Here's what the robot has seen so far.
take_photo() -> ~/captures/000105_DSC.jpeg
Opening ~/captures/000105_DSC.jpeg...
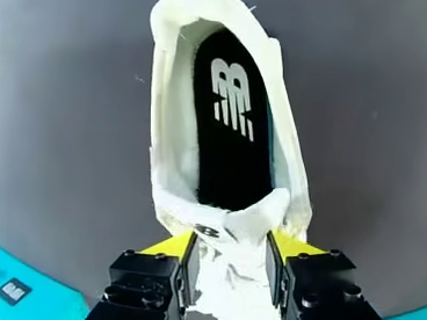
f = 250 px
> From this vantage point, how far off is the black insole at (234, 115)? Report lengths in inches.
6.7 in
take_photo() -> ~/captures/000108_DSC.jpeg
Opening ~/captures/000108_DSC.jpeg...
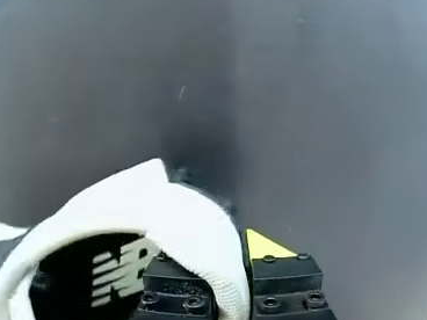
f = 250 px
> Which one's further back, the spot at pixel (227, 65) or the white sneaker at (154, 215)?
the spot at pixel (227, 65)
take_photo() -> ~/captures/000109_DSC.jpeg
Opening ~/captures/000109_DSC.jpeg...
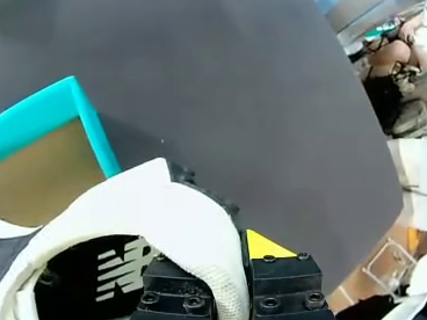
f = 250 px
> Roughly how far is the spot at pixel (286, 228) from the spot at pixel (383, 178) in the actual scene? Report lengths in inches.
14.0 in
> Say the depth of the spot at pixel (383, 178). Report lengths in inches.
22.6 in
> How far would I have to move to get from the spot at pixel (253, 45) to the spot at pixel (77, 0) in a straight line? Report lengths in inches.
16.0 in
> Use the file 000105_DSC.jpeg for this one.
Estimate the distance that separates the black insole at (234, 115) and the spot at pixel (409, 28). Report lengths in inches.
8.3 in
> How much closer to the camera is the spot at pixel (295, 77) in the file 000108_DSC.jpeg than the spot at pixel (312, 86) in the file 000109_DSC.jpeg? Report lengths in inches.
13.5 in
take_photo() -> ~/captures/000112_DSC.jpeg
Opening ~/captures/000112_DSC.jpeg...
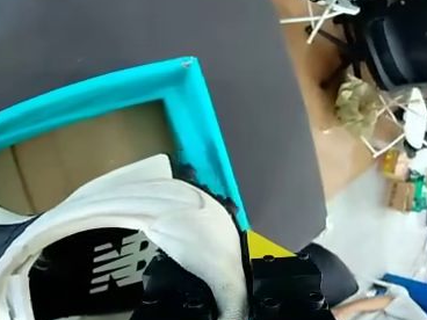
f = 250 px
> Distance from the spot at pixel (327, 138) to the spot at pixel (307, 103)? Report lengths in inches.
10.7 in
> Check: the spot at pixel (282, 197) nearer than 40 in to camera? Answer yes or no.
yes
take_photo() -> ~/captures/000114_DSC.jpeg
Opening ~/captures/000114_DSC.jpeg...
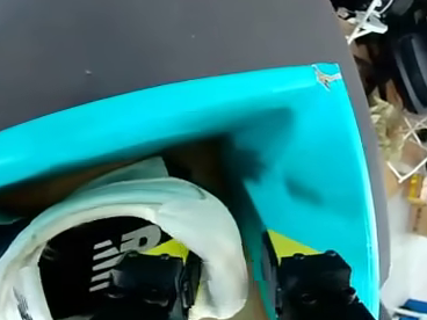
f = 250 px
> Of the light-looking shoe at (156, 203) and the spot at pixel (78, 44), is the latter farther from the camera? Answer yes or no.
yes
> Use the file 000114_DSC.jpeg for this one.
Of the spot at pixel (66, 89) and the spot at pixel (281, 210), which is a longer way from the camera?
the spot at pixel (66, 89)
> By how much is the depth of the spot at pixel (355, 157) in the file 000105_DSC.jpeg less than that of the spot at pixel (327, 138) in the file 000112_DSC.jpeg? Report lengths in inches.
48.6 in
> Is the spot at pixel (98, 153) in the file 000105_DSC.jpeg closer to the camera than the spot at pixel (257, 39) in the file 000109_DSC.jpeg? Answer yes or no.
yes
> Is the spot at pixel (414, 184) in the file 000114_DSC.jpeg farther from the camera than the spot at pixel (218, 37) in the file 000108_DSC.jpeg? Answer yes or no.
yes
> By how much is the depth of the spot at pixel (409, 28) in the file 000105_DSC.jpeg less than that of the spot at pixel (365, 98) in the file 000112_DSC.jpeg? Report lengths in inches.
47.4 in
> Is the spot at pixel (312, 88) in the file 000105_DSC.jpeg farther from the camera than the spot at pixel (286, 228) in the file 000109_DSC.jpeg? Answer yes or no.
no
